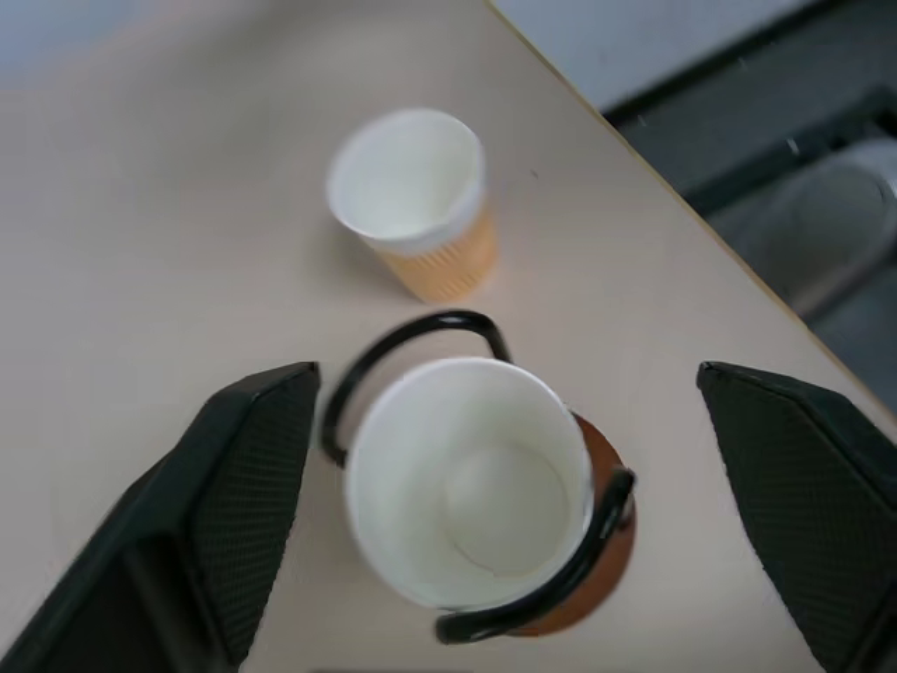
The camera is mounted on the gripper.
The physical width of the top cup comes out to 6.7 cm.
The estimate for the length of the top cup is 9.5 cm.
